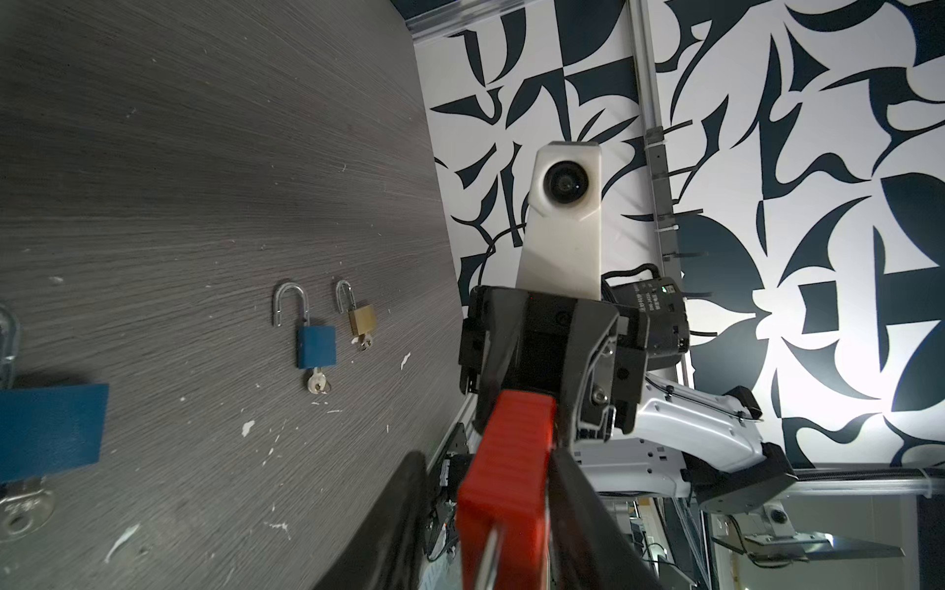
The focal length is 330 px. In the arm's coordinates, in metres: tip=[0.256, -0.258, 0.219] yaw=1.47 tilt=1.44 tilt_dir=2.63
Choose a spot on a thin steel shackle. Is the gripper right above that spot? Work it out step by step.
Thin steel shackle: pixel (491, 554)
Spot straight below the gripper: (21, 511)
Offset right in the picture ≈ -0.018 m (measured in the arm's xy plane; from this camera angle, the point appears right of the landing spot)
Offset up in the picture ≈ -0.018 m
Picture right, in the arm's axes = (cos(yaw), sin(yaw)) = (cos(1.47), sin(1.47)) = (0.101, 0.995)
Picture up, in the arm's axes = (-sin(yaw), cos(yaw)) = (-0.995, 0.101)
Move = offset right × picture right + offset up × picture up = -0.018 × (0.101, 0.995) + (-0.018) × (-0.995, 0.101) = (0.016, -0.020) m
Target = tip + move = (0.256, -0.258) + (0.016, -0.020) = (0.272, -0.278) m
Distance to move = √(0.016² + (-0.020)²) = 0.026 m
Lined up (within 0.02 m)? 0.026 ≥ 0.02, so no
